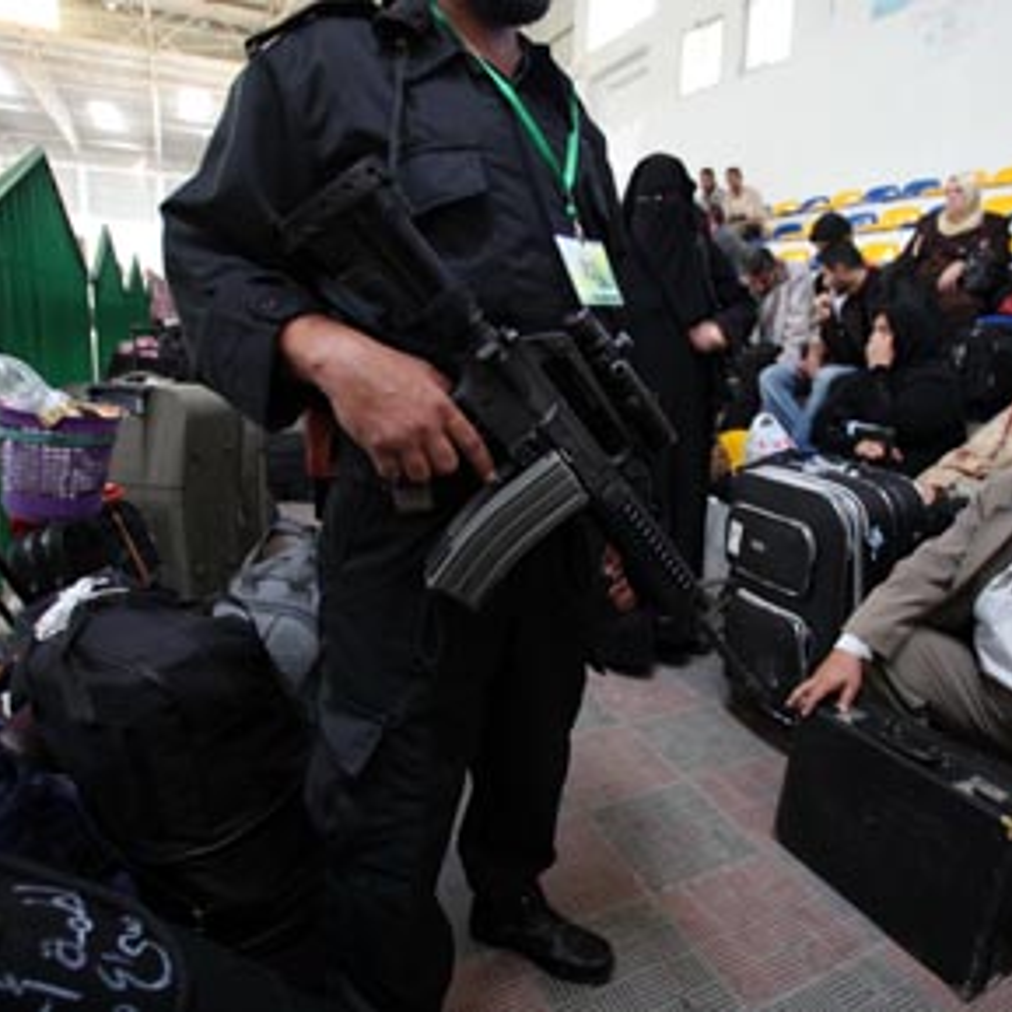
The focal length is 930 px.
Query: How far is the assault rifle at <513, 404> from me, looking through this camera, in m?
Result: About 1.2 meters from the camera.
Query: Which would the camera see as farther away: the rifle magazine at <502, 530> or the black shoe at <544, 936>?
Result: The black shoe, it's more distant.
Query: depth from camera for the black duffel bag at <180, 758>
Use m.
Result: 1.3 meters, roughly.
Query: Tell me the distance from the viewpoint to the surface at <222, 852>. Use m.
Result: Depth: 1.3 meters.
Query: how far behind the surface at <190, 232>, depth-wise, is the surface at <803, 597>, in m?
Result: It's 1.1 meters farther away.
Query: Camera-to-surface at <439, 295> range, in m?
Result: 1.1 meters from the camera.
